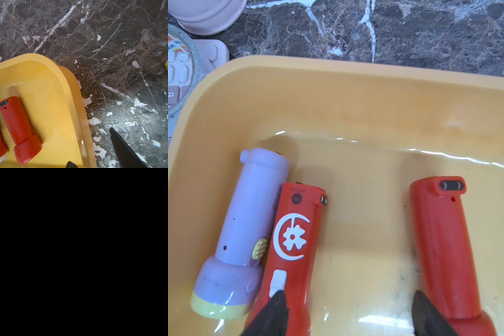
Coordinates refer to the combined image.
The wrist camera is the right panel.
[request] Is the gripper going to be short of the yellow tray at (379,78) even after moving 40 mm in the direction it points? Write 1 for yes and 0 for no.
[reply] 1
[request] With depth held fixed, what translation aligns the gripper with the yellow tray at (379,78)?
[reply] 18 mm right, 84 mm up.
